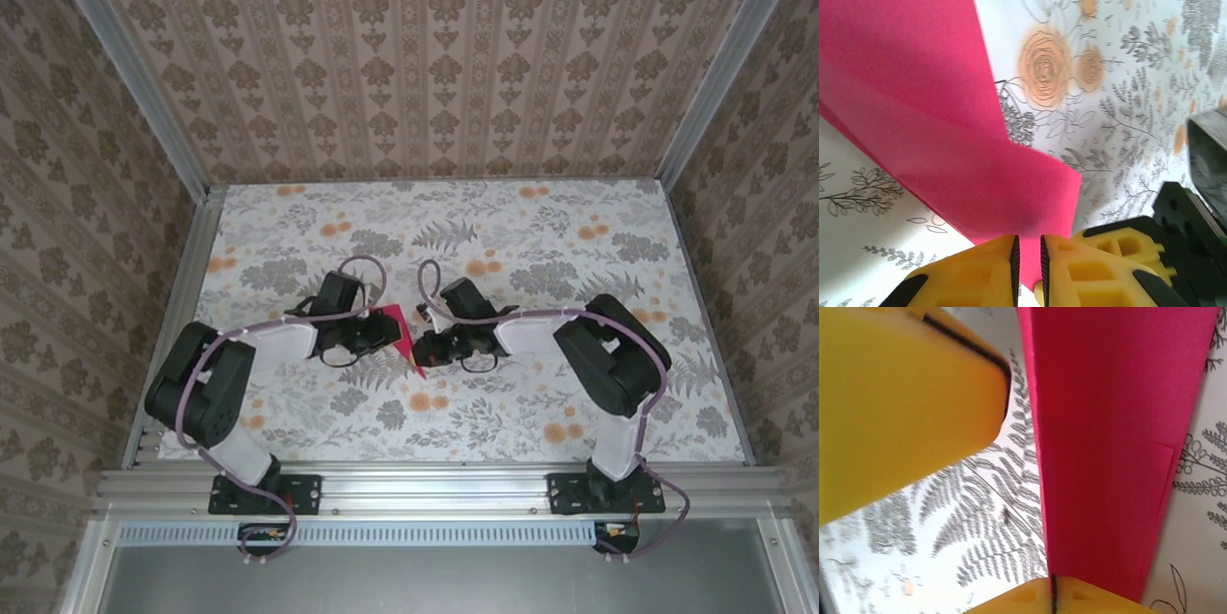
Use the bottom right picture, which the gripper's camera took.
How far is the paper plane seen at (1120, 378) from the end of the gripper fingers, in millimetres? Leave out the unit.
58
